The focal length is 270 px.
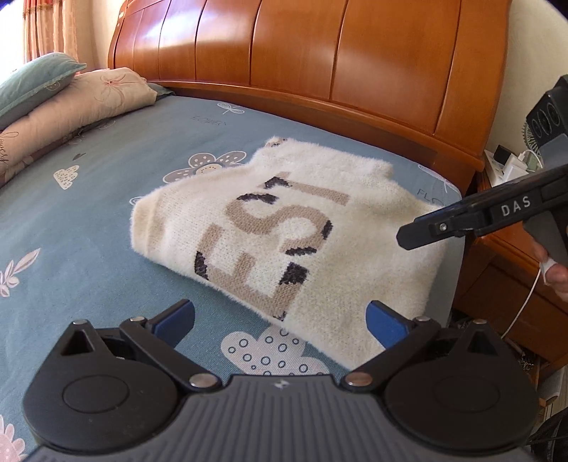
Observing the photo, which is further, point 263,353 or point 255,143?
point 255,143

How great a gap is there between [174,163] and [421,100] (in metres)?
0.521

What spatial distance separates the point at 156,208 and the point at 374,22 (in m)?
0.573

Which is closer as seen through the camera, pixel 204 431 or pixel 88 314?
pixel 204 431

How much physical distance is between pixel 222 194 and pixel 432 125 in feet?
1.516

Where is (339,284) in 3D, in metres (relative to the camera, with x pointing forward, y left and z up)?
(0.217, -0.049, -0.037)

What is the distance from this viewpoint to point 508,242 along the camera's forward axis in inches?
12.64

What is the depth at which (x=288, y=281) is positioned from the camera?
8.56 inches

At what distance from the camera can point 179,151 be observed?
499 millimetres

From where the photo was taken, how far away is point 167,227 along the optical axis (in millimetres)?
267

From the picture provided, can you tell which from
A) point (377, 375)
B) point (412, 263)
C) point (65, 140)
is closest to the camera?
point (377, 375)

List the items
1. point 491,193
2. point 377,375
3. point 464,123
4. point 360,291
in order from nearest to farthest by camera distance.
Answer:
point 377,375
point 491,193
point 360,291
point 464,123

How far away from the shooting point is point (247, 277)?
22.7cm

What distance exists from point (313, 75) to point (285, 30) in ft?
0.500

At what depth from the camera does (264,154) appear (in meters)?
0.368

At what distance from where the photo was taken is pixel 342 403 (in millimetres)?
53

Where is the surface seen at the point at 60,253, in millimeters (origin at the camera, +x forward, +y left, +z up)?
(291, 330, -21)

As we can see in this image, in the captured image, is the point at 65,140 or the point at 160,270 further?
the point at 65,140

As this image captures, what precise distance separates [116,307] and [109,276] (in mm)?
50

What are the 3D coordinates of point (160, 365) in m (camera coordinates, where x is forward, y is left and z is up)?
(0.066, 0.036, -0.037)

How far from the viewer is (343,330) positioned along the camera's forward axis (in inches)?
8.20

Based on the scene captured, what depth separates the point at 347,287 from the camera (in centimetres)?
21.6

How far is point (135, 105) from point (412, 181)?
85.3cm
